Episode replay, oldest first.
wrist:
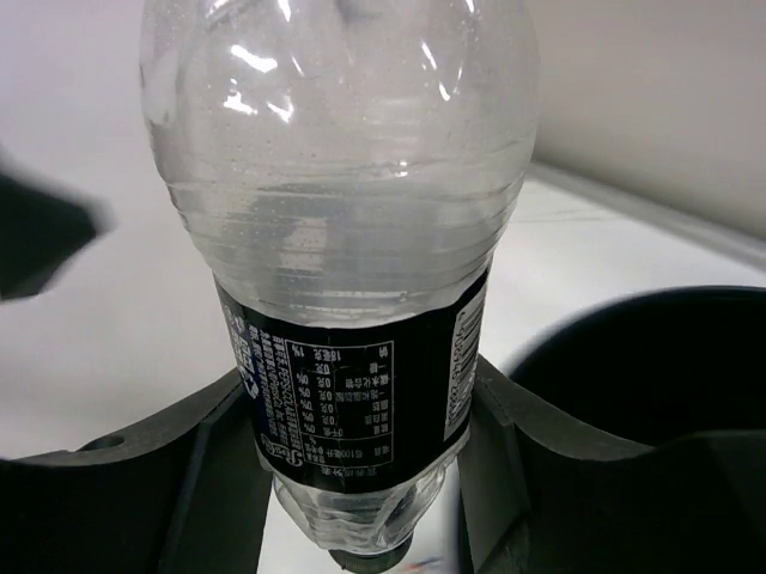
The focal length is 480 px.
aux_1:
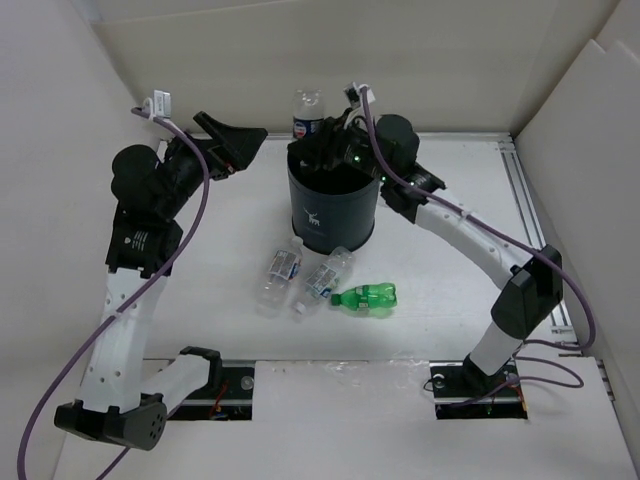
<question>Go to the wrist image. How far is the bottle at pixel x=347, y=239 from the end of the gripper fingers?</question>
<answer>0.081 metres</answer>
